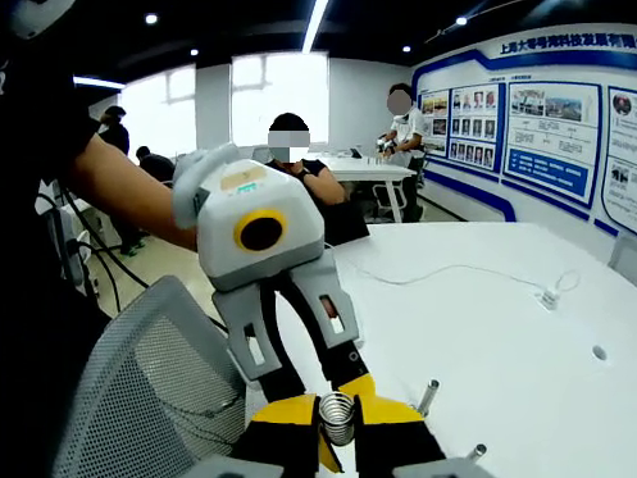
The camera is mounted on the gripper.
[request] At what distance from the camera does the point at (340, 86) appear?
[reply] Maybe 4151 millimetres.
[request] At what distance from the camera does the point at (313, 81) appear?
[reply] Maybe 4070 millimetres.
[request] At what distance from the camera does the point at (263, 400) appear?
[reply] Maybe 280 millimetres.
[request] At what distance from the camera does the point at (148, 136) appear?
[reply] Maybe 3975 millimetres.
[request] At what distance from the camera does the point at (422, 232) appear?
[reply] Maybe 793 millimetres.
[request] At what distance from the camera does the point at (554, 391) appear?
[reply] Maybe 223 millimetres.
